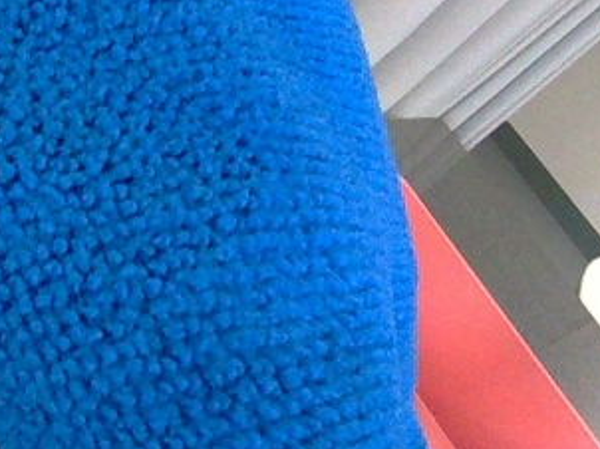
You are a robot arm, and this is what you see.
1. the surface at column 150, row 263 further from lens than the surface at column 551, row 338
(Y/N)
N.
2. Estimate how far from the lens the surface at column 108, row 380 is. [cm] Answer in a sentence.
As far as I can tell, the surface at column 108, row 380 is 6.3 centimeters from the camera.
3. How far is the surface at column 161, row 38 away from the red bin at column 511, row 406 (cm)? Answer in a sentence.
Measured point to point, the surface at column 161, row 38 and the red bin at column 511, row 406 are 59.0 centimeters apart.
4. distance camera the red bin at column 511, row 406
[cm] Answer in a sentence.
Along the camera's viewing axis, the red bin at column 511, row 406 is 61.8 centimeters out.
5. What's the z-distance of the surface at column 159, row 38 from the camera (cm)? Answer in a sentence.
From the viewpoint of this photo, the surface at column 159, row 38 is 7.7 centimeters away.
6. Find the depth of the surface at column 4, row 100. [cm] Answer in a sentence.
As far as I can tell, the surface at column 4, row 100 is 7.0 centimeters from the camera.
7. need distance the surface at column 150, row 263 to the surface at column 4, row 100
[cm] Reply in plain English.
Straight-line distance, the surface at column 150, row 263 to the surface at column 4, row 100: 2.1 centimeters.
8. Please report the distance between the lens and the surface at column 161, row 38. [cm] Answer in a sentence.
Relative to the camera, the surface at column 161, row 38 sits at a depth of 7.7 centimeters.
